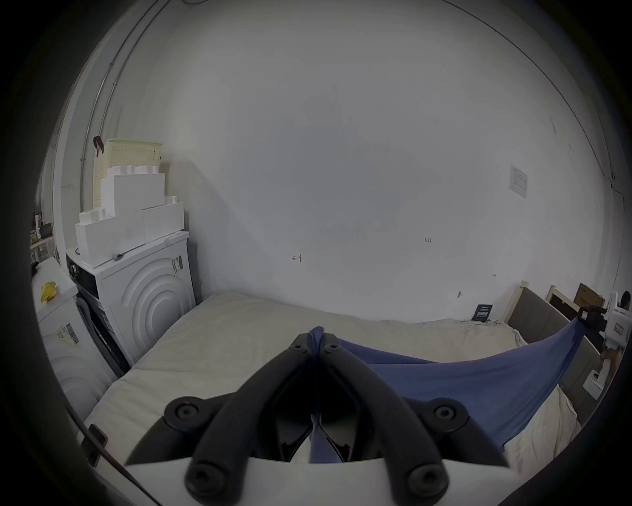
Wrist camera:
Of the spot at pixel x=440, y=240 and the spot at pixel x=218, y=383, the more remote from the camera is the spot at pixel x=440, y=240.
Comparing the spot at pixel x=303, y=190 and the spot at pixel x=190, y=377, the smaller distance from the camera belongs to the spot at pixel x=190, y=377.
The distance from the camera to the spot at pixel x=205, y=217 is 93.0 centimeters.
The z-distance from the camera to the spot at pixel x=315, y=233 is 89.3 centimeters.
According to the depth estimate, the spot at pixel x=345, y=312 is 100.0 centimeters from the camera.
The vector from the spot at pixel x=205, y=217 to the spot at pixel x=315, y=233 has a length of 63.0 centimeters.
